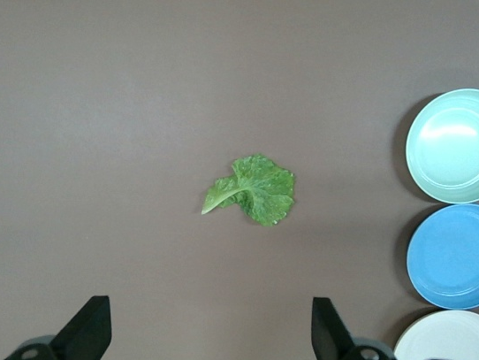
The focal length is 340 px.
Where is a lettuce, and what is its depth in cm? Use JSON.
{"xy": [260, 186], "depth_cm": 60.7}
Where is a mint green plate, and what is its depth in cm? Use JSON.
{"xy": [460, 135], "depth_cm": 60.3}
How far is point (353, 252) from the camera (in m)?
0.639
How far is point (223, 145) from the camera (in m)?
0.618
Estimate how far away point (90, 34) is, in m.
0.595
